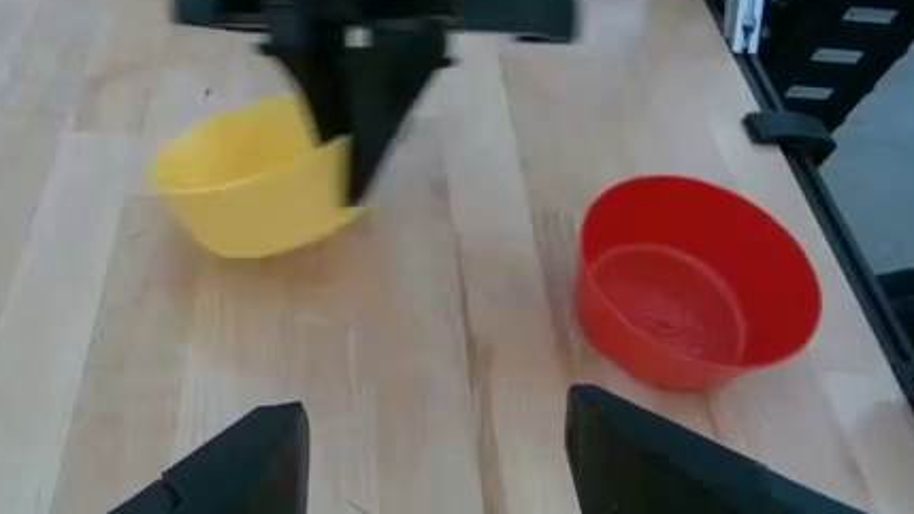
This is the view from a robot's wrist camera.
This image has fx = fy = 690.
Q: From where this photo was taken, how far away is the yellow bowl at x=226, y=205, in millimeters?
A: Approximately 309 mm.
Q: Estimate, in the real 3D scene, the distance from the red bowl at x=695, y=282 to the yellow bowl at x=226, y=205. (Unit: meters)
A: Roughly 0.261 m in a straight line.
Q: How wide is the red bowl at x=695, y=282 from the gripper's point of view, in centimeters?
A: It's about 11.7 cm across.
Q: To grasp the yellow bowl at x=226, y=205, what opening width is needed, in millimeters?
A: Best guess: 86 mm.
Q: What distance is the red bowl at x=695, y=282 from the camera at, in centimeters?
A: Its depth is about 38.7 cm.
